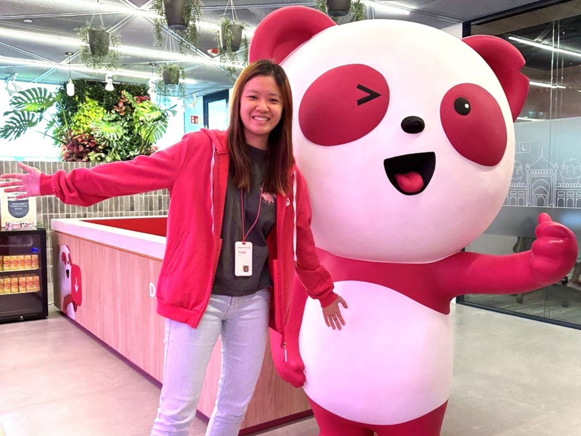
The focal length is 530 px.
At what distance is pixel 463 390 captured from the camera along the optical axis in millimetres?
3463

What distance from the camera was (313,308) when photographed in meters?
2.20

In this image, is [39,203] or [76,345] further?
[39,203]

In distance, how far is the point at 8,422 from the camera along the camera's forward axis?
2961mm

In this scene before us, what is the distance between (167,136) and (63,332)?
8.97 m

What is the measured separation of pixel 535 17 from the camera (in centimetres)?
549

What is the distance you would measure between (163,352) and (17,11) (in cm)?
538

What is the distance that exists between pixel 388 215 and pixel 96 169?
101 cm

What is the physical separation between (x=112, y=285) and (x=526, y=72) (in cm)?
461

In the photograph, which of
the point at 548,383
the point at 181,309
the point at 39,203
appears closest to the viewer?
the point at 181,309

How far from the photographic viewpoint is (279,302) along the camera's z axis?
1.82 meters

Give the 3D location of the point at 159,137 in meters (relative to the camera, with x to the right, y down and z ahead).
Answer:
(-1.89, -1.16, 7.69)

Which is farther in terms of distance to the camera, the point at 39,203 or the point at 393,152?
the point at 39,203

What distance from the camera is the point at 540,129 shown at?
544 centimetres

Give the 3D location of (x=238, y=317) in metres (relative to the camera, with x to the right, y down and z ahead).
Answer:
(-0.18, 0.33, 1.78)

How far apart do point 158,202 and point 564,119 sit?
190 inches

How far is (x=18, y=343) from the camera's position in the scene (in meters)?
4.36

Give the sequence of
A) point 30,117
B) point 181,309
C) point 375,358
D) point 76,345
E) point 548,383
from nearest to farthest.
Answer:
point 181,309 < point 375,358 < point 548,383 < point 76,345 < point 30,117

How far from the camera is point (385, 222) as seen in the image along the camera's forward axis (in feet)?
6.43

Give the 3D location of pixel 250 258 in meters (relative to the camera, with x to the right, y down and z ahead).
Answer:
(-0.13, 0.13, 1.70)

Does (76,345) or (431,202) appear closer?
(431,202)

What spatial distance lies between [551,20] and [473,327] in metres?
3.18

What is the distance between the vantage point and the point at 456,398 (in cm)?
332
